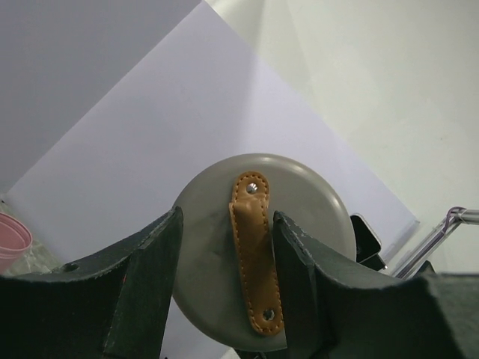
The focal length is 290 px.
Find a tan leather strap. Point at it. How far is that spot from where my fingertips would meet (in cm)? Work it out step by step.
Where the fingertips would meet: pixel (226, 216), depth ≈ 14.9 cm
Tan leather strap: pixel (254, 250), depth ≈ 14.0 cm
Forward = object depth - fingertip depth = 14.0 - 14.9 = -0.9 cm
Right of the fingertips ≈ 1.4 cm
Down from the fingertips ≈ 1.6 cm
Distance = √(forward² + right² + down²) = √((-0.9)² + 1.4² + 1.6²) = 2.3 cm
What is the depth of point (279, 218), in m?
0.131
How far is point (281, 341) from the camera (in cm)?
14.4
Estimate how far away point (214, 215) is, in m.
0.148
